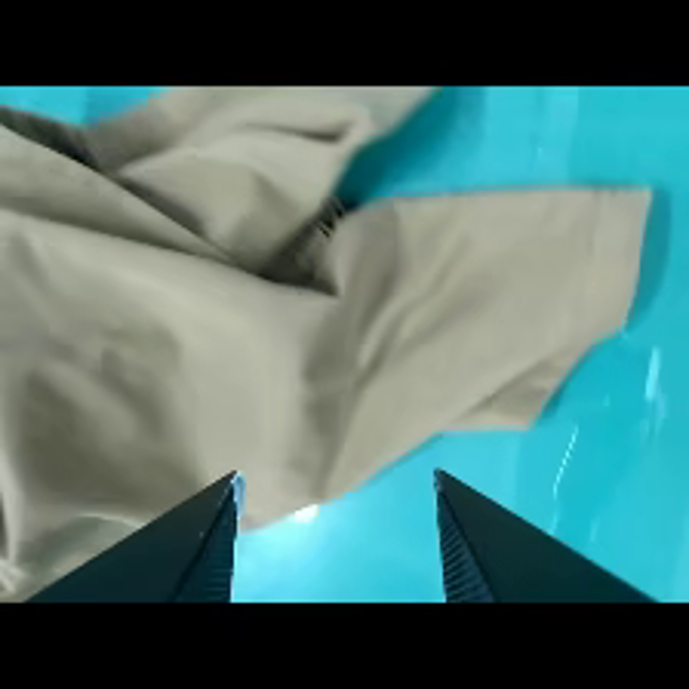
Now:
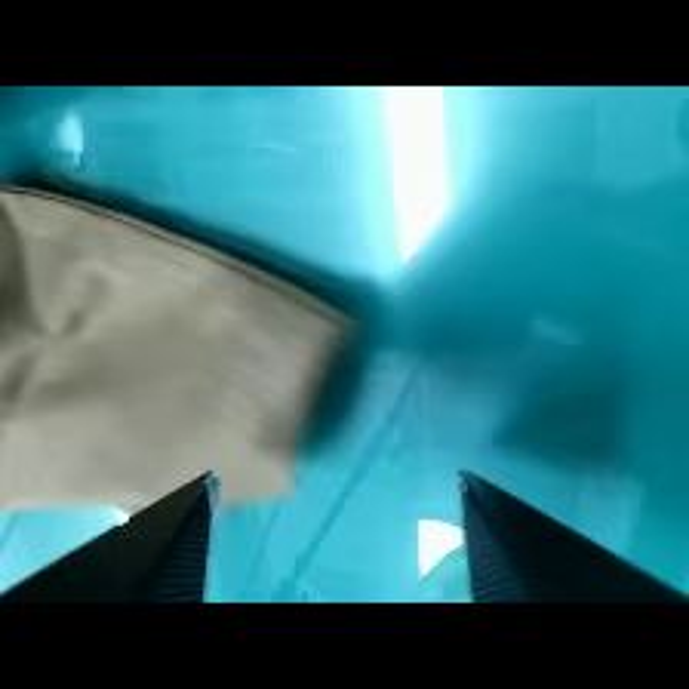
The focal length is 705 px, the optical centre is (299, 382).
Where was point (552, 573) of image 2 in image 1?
on the gripper
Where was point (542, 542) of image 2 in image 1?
on the gripper
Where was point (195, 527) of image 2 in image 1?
on the gripper
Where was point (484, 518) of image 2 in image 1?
on the gripper
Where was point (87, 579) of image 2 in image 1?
on the gripper
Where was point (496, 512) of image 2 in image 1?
on the gripper
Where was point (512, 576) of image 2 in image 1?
on the gripper
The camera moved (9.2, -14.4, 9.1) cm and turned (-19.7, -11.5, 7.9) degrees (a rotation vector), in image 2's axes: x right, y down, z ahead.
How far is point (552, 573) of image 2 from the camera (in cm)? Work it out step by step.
In image 1: it moves with the camera, so can't triangulate
Estimated depth ≈ 11.3 cm
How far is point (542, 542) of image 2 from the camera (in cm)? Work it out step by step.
In image 1: it moves with the camera, so can't triangulate
Estimated depth ≈ 12.4 cm
